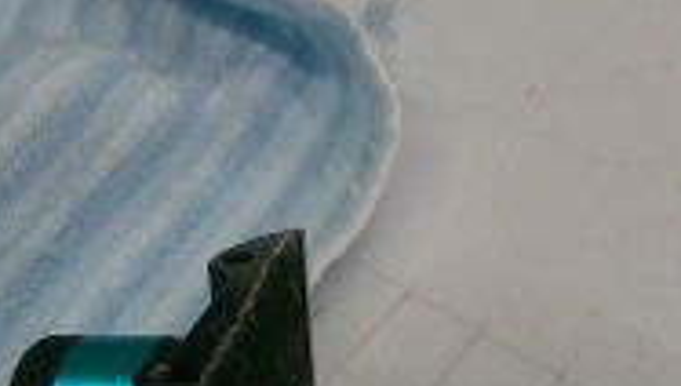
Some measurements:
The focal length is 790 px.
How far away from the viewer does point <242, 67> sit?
23 centimetres.

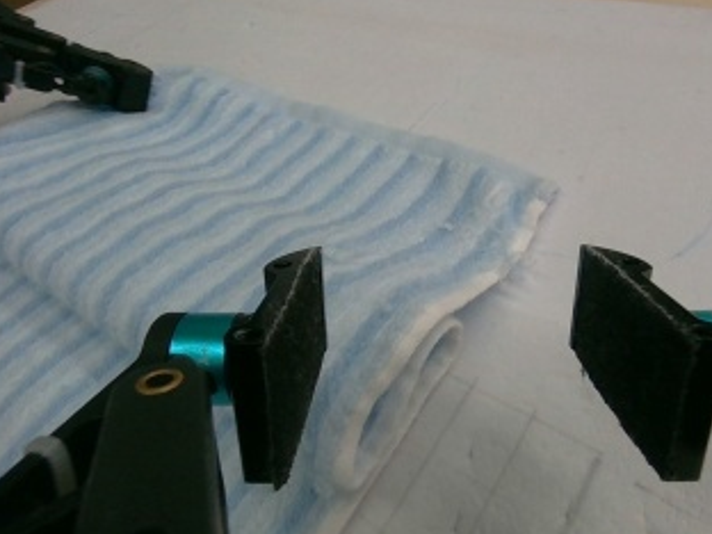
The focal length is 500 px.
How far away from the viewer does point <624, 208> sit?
18 centimetres.

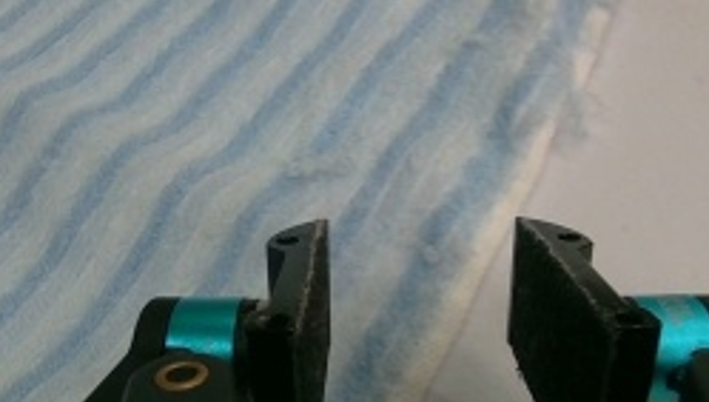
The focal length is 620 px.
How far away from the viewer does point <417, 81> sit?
16 centimetres.

